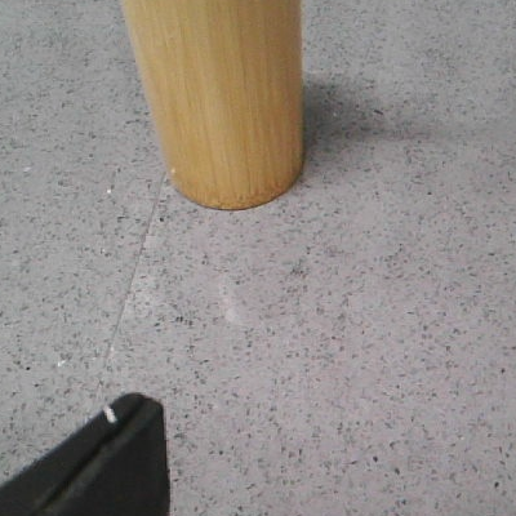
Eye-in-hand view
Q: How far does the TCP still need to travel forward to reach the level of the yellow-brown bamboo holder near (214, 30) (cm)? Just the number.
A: 18.0
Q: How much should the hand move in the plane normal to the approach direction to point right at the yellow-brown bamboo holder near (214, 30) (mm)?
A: left: 55, up: 67
